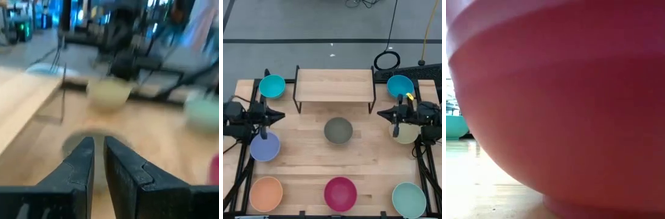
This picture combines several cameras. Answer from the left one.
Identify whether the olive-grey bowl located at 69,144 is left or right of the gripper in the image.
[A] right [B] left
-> B
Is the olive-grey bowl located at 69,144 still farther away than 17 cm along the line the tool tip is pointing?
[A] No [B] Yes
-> B
